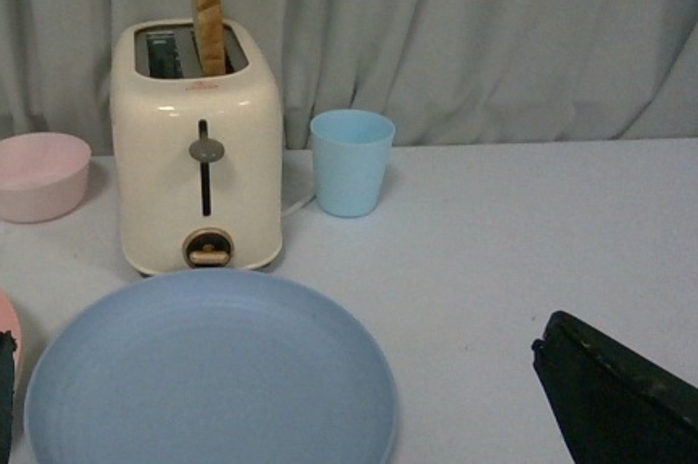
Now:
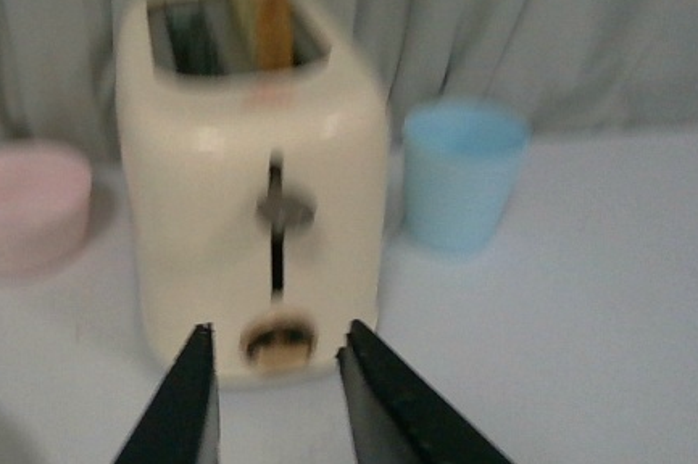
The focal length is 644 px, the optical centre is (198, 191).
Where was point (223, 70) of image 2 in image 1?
[183, 76]
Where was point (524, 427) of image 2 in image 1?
[368, 313]
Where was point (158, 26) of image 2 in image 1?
[141, 45]
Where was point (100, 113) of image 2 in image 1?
[99, 113]
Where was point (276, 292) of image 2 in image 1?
[205, 215]
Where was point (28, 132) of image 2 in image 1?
[45, 127]
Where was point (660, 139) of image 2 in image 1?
[519, 151]
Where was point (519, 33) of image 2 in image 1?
[405, 65]
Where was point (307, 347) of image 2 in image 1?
[227, 254]
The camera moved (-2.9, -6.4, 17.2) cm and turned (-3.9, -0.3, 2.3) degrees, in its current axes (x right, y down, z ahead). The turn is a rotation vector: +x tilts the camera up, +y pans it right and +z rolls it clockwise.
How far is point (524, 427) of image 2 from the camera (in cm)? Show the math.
Same point in image 1: (368, 313)
Lens distortion: small
Without the rotation = (368, 313) rotated by (3.9, 0.3, -2.3) degrees = (374, 261)
Shift in y = 261 - 427 = -166 px
Pixels from centre = 261 - 191 = 70 px
Depth = (focal length × move down - pixels from centre × move ahead) / shift = (644 × (-6.4) - 70 × 17.2) / (-166) = (-4121.6 - 1204) / (-166) = -5325.6 / (-166) = 32.1 cm
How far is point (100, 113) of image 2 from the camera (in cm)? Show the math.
Same point in image 1: (99, 113)
Lens distortion: small
Without the rotation = (99, 113) rotated by (3.9, 0.3, -2.3) degrees = (97, 72)
Shift in y = 72 - 113 = -41 px
Pixels from centre = 72 - 191 = -119 px
Depth = (focal length × move down - pixels from centre × move ahead) / shift = (644 × (-6.4) - (-119) × 17.2) / (-41) = (-4121.6 - (-2046.8)) / (-41) = -2074.8 / (-41) = 50.6 cm
